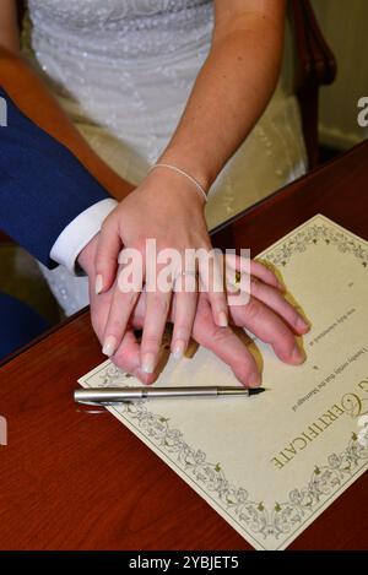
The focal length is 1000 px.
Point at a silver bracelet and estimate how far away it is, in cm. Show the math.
Position in the image: (185, 174)
Endpoints: (153, 164), (206, 194)
Size in the image = √((206 - 153)² + (194 - 164)²) = 61 px
Real size ≈ 5.1 cm
Distance from the camera = focal length · real size / size in the image = 1000 · 5.1 / 61 = 83.6 cm
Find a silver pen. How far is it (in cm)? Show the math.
Position in the image: (157, 394)
Endpoints: (74, 396), (263, 389)
Size in the image = √((263 - 74)² + (396 - 389)²) = 189 px
Real size ≈ 13.8 cm
Distance from the camera = focal length · real size / size in the image = 1000 · 13.8 / 189 = 73.0 cm
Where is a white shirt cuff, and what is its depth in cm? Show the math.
Position in the image: (80, 233)
Endpoints: (57, 261), (109, 198)
Size in the image = √((109 - 57)² + (261 - 198)²) = 82 px
Real size ≈ 6.8 cm
Distance from the camera = focal length · real size / size in the image = 1000 · 6.8 / 82 = 82.9 cm
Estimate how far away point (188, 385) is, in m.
0.741
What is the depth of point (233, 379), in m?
0.743
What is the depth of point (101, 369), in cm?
75.7
